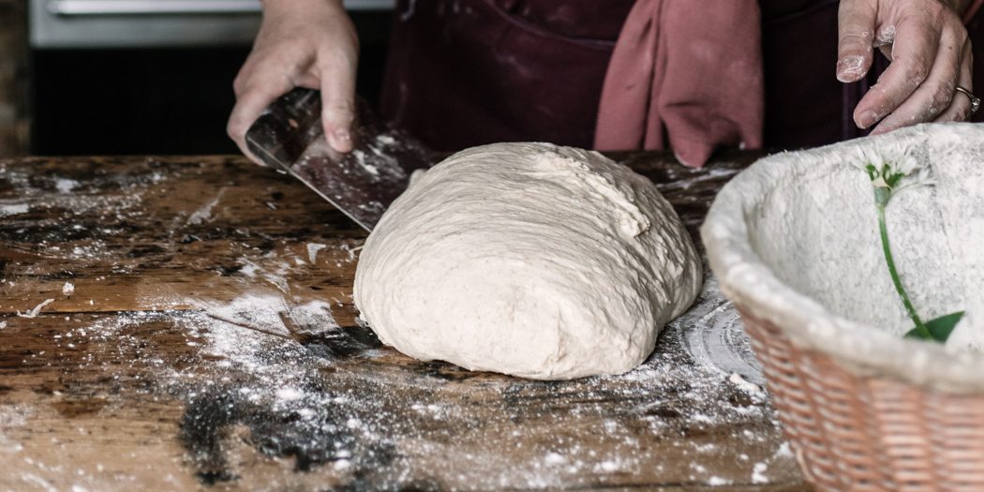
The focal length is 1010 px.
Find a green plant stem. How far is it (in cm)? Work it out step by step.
Pixel: (896, 276)
Endpoints: (878, 205), (924, 337)
Apparent size = sqrt((924 - 878)^2 + (337 - 205)^2) = 140 px
Real size ≈ 8.1 cm
Depth = focal length * real size / apparent size = 1010 * 8.1 / 140 = 58.4 cm
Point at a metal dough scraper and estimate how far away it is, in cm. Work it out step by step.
Pixel: (331, 166)
Endpoints: (254, 123), (408, 182)
Apparent size = sqrt((408 - 254)^2 + (182 - 123)^2) = 165 px
Real size ≈ 13.4 cm
Depth = focal length * real size / apparent size = 1010 * 13.4 / 165 = 82.0 cm
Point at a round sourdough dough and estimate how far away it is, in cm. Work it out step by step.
Pixel: (529, 264)
Endpoints: (357, 268), (696, 261)
Apparent size = sqrt((696 - 357)^2 + (268 - 261)^2) = 339 px
Real size ≈ 22.0 cm
Depth = focal length * real size / apparent size = 1010 * 22.0 / 339 = 65.5 cm
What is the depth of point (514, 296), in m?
0.627
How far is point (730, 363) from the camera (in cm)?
65.6
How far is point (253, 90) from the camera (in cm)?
85.3
